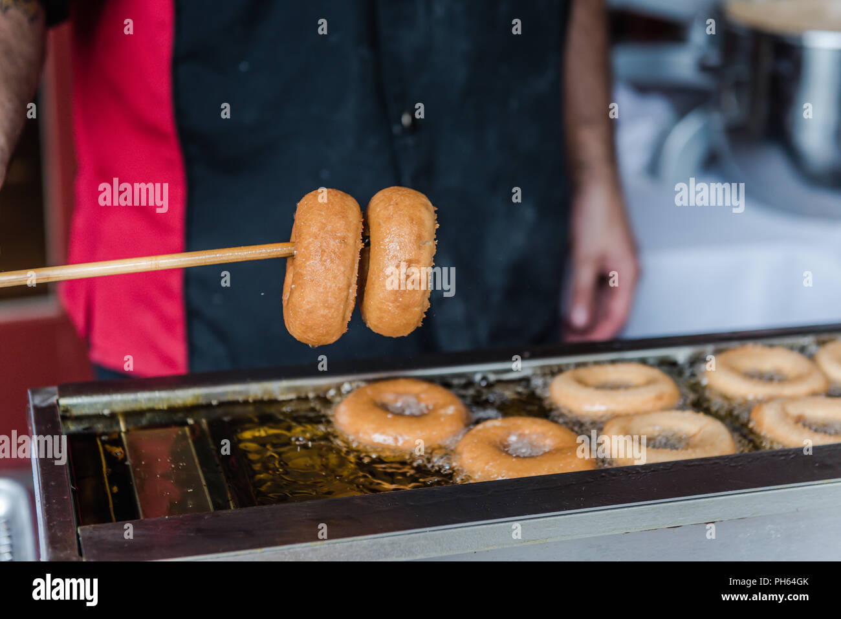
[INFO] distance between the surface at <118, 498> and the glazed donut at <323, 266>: 17.4 centimeters.
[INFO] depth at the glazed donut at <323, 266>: 70.3 centimeters.
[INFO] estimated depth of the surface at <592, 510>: 69.5 centimeters.
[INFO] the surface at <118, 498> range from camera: 73.4 centimeters.
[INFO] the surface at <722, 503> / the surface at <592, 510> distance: 7.2 centimeters.
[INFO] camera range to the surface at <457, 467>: 78.1 centimeters.
